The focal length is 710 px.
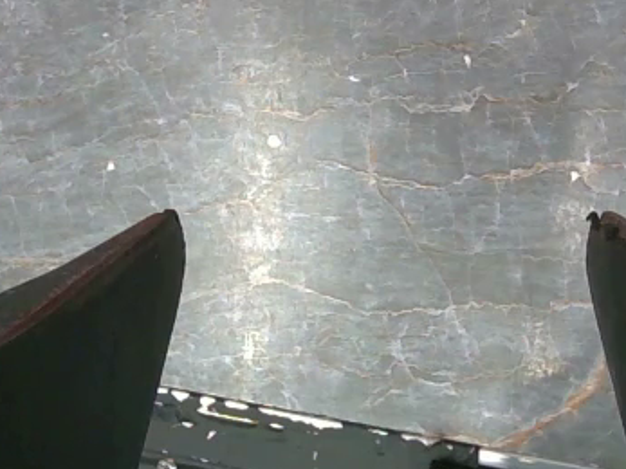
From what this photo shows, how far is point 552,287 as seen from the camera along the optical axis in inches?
14.02

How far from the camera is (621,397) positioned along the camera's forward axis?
0.13 meters

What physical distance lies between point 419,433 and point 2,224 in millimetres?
270

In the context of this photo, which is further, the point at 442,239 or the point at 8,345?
the point at 442,239

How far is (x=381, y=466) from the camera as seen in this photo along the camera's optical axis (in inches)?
15.82

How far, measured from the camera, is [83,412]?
0.363 ft

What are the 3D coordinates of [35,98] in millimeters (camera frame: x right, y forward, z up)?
(-158, 415, 79)

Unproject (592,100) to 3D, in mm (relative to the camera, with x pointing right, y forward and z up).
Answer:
(138, 331, 66)

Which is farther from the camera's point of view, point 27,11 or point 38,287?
point 27,11

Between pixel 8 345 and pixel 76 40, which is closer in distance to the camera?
pixel 8 345

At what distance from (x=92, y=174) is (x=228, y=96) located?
94 millimetres

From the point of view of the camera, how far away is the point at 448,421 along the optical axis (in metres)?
0.39

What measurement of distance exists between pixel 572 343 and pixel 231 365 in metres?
0.19

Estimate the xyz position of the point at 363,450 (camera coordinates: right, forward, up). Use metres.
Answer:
(0.029, 0.403, -0.118)

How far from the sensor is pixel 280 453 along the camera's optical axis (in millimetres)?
418

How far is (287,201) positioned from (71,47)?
15.1 centimetres

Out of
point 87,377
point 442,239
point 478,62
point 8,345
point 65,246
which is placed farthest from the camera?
point 65,246

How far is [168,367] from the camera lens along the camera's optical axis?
42.7 centimetres

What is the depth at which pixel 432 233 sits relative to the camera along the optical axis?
36.8 centimetres

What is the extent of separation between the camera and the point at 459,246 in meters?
0.36

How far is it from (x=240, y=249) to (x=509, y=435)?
176 millimetres

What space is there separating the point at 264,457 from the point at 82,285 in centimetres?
33.3

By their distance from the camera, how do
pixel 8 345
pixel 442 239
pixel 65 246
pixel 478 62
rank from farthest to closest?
pixel 65 246 > pixel 442 239 > pixel 478 62 > pixel 8 345
